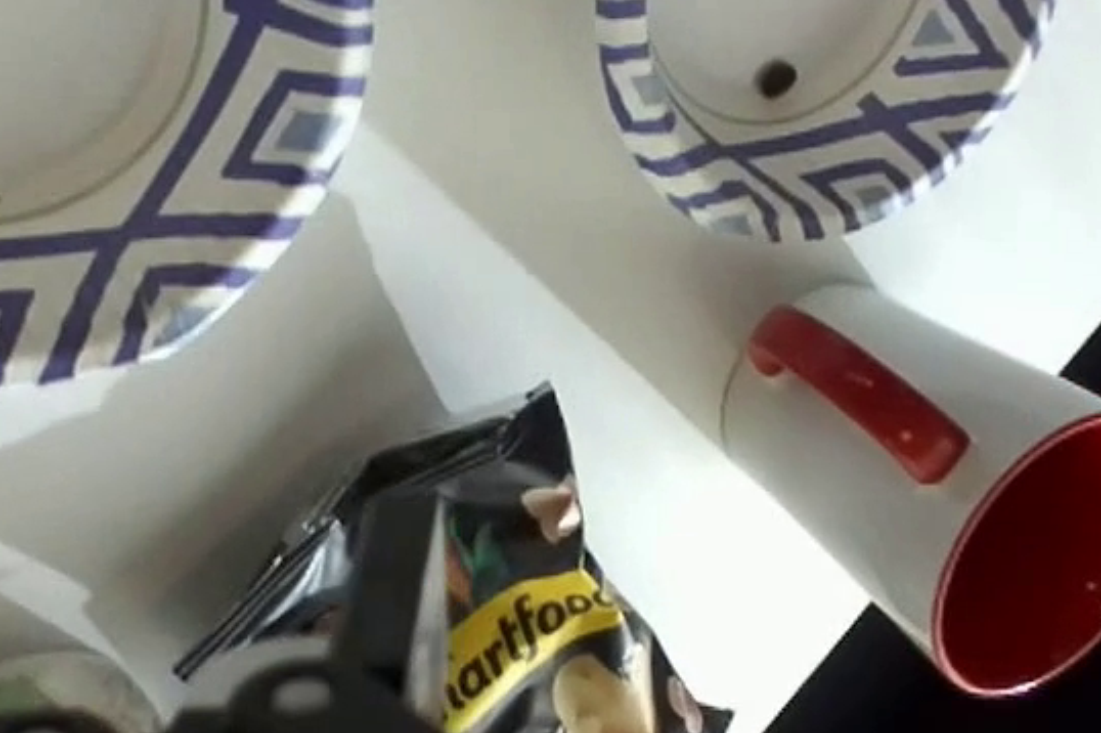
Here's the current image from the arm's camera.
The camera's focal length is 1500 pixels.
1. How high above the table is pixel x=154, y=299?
about 2.9 centimetres
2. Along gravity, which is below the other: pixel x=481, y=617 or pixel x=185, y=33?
pixel x=185, y=33
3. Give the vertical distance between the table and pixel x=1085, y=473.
about 8.1 centimetres
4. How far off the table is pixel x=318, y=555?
about 1.9 centimetres
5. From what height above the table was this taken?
about 32.9 centimetres
